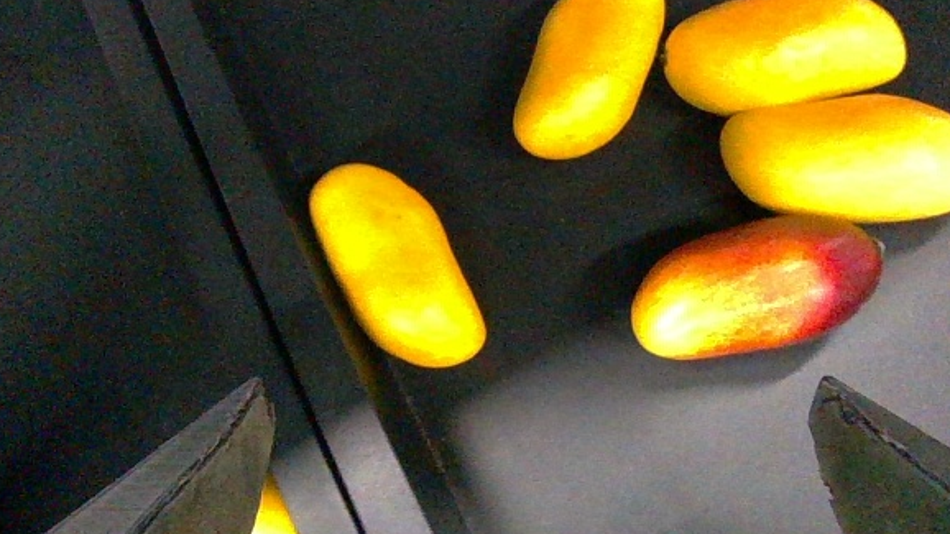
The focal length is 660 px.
Question: Would a 9.7 cm advance of the TCP along its approach vector fall short of the yellow mango at x=395, y=263? Yes or no?
Answer: Yes.

Question: Give a pixel on a red-and-orange mango, and its distance along the optical axis in cm.
Answer: x=756, y=285, 29 cm

